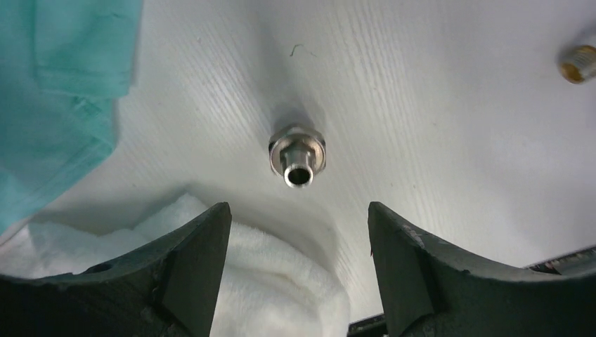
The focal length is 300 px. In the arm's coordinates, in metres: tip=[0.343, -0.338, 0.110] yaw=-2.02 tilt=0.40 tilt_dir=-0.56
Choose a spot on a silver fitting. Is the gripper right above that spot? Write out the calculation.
Silver fitting: pixel (296, 143)
Where the gripper would land: (296, 167)
Error right in the picture ≈ 0.001 m
Error up in the picture ≈ 0.008 m
Picture right, in the arm's axes = (cos(yaw), sin(yaw)) = (cos(-2.02), sin(-2.02)) = (-0.434, -0.901)
Picture up, in the arm's axes = (-sin(yaw), cos(yaw)) = (0.901, -0.434)
Move = error right · picture right + error up · picture up = 0.001 · (-0.434, -0.901) + 0.008 · (0.901, -0.434) = (0.007, -0.004) m
Target = tip + move = (0.343, -0.338) + (0.007, -0.004) = (0.350, -0.342) m
Distance to move = √(0.007² + (-0.004)²) = 0.008 m
Lined up (within 0.02 m)? 0.008 < 0.02, so yes
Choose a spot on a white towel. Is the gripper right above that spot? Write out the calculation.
White towel: pixel (282, 298)
Where the gripper would land: (296, 167)
Error right in the picture ≈ -0.012 m
Error up in the picture ≈ -0.108 m
Picture right, in the arm's axes = (cos(yaw), sin(yaw)) = (cos(-2.02), sin(-2.02)) = (-0.434, -0.901)
Picture up, in the arm's axes = (-sin(yaw), cos(yaw)) = (0.901, -0.434)
Move = error right · picture right + error up · picture up = -0.012 · (-0.434, -0.901) + (-0.108) · (0.901, -0.434) = (-0.092, 0.058) m
Target = tip + move = (0.343, -0.338) + (-0.092, 0.058) = (0.251, -0.280) m
Distance to move = √((-0.092)² + 0.058²) = 0.109 m
Lined up (within 0.02 m)? 0.109 ≥ 0.02, so no
